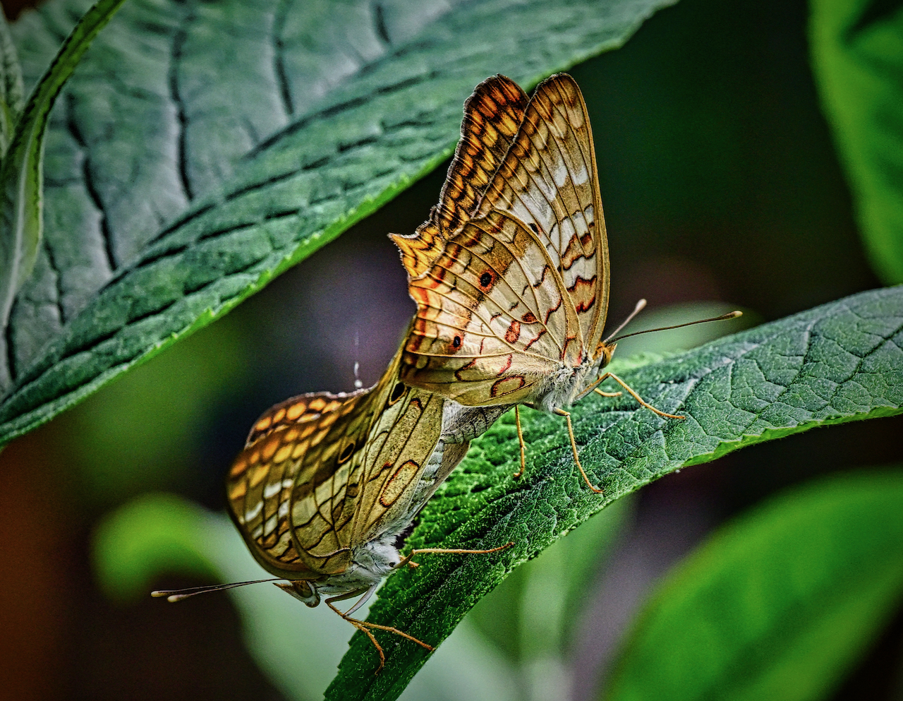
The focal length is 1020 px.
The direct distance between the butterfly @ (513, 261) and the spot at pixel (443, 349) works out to 0.012 meters.
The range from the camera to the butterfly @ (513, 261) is 0.095 meters.
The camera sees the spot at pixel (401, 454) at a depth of 0.092 meters.
